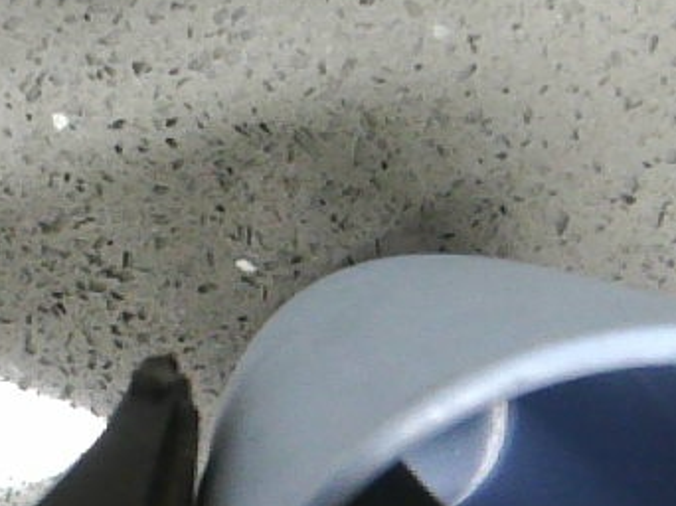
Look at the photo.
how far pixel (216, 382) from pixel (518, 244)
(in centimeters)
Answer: 6.2
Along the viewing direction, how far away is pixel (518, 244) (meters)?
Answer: 0.185
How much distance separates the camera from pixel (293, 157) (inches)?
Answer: 7.0
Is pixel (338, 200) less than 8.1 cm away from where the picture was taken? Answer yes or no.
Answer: No
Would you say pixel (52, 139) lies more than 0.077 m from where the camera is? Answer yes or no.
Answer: Yes
